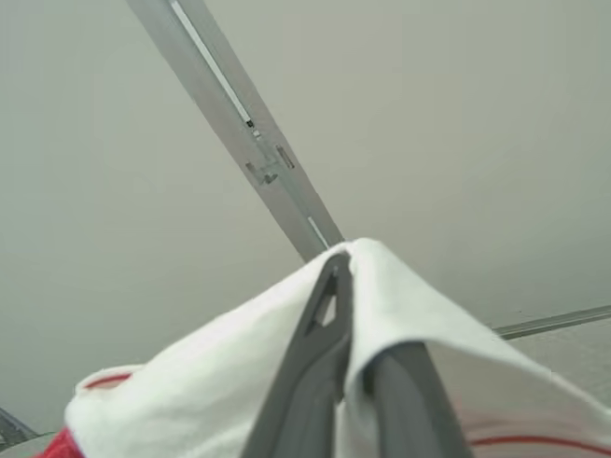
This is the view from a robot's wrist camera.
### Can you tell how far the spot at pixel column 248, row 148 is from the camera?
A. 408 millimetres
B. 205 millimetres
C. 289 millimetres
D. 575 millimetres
D. 575 millimetres

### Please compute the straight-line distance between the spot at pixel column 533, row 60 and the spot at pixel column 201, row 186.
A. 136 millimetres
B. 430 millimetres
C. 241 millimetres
B. 430 millimetres

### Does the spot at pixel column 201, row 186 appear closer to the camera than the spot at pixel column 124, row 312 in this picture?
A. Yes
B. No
A. Yes

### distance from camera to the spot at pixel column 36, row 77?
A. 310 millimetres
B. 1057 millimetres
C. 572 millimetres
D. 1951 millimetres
C. 572 millimetres

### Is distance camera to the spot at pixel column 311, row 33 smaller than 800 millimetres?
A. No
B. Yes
B. Yes

